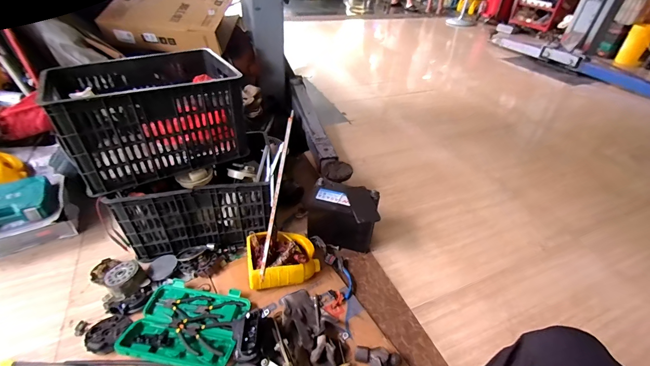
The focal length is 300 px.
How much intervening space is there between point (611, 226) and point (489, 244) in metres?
0.554

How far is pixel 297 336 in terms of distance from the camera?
0.838 m

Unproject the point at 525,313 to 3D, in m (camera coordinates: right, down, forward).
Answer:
(0.634, 0.411, 0.961)

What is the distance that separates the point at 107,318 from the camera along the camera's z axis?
891 mm

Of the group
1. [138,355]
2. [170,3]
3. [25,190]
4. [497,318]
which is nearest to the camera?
[138,355]

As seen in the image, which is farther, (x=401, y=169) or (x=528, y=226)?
(x=401, y=169)

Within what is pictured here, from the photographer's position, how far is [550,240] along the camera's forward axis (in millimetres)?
1198

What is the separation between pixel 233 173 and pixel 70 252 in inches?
27.78

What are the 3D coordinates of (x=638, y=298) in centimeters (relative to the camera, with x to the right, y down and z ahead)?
(103.3, 38.1, 100.2)

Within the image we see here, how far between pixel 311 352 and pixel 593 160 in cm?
194.4

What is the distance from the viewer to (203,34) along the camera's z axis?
1.573 m

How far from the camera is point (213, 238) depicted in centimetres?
108.4

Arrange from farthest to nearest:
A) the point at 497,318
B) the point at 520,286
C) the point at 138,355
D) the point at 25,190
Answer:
the point at 25,190 > the point at 520,286 > the point at 497,318 > the point at 138,355

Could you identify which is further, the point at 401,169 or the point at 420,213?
the point at 401,169

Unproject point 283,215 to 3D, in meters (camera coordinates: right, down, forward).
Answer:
(-0.175, 0.136, 1.276)

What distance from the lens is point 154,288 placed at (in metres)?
0.962

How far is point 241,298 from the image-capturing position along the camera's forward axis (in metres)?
0.910

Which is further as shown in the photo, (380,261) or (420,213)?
(420,213)

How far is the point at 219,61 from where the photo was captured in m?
1.072

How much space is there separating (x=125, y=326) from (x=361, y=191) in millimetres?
816

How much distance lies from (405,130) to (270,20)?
1086 millimetres

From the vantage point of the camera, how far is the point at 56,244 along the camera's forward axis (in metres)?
1.164

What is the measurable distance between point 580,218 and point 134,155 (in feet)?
5.640
